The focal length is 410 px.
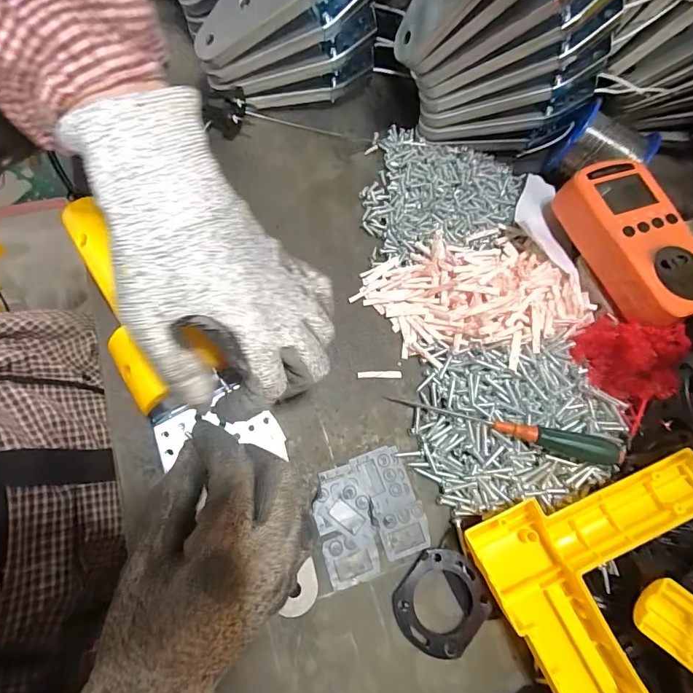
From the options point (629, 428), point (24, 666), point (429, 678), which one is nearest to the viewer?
point (429, 678)

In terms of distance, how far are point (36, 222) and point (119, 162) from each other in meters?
1.157

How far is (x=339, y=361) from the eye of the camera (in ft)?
0.982

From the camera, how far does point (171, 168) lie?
17.7cm

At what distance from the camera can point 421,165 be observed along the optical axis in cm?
36.0

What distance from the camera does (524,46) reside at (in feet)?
0.951

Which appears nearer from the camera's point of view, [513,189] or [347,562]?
[347,562]

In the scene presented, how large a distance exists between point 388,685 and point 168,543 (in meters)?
0.161

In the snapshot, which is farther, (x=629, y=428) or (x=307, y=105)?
(x=307, y=105)

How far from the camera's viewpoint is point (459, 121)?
1.146ft

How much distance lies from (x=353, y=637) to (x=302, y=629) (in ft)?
0.102

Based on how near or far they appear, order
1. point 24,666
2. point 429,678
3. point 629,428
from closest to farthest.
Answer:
point 429,678, point 629,428, point 24,666

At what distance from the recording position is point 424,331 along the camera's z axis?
312mm

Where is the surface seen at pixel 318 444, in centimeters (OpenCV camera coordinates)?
(-2.0, 6.7, 27.9)

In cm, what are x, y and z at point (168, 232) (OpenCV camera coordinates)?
(-7.8, -5.0, 17.8)

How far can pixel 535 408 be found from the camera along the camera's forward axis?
28.9 cm

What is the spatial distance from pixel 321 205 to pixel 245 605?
0.932ft

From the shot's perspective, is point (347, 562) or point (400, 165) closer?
point (347, 562)

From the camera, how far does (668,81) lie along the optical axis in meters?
0.347

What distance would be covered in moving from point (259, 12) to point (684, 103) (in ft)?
1.205

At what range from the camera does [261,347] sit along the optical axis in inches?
7.75

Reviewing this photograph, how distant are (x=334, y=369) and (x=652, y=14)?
346mm

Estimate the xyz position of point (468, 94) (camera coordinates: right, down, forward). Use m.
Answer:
(0.095, -0.197, 0.327)
